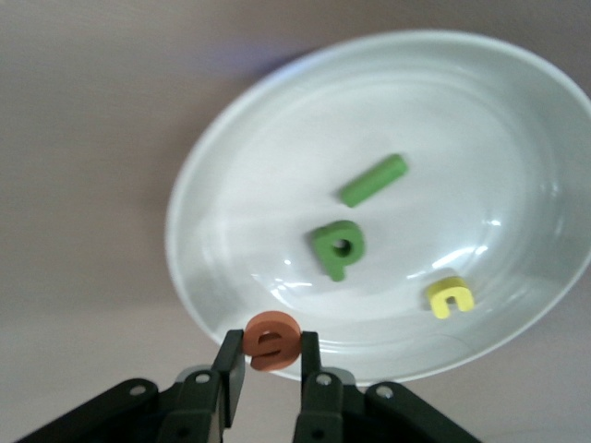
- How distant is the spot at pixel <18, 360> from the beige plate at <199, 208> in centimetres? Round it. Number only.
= 20
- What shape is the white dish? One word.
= Oval
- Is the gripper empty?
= No, it is holding an orange piece.
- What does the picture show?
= A black gripper holds an orange letter-like piece at the edge of a white oval dish containing two green pieces and a yellow one.
